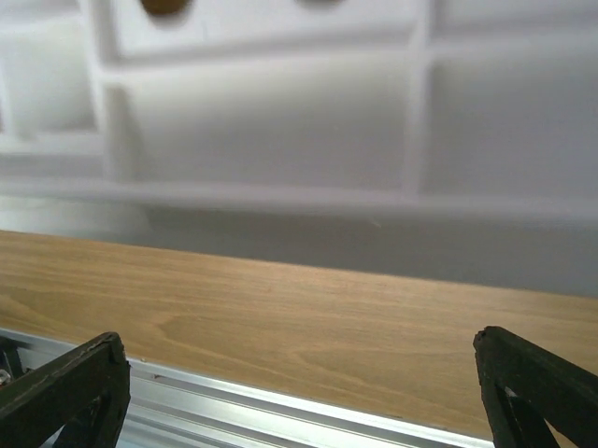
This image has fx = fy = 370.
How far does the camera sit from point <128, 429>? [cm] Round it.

It's roughly 32cm from the lens.

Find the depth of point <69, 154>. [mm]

251mm or so.

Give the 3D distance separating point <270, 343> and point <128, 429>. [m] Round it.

Around 0.19m.

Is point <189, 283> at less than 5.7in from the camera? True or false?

false

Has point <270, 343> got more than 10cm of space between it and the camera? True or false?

true

